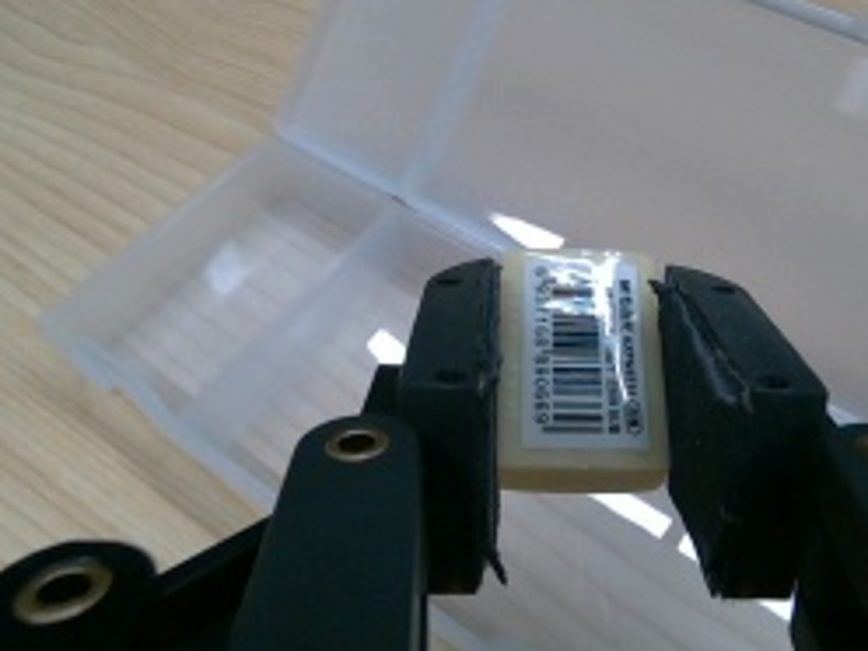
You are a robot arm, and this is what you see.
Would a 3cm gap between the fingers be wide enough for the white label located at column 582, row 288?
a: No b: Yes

b: Yes

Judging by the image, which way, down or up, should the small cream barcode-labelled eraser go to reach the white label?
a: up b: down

a: up

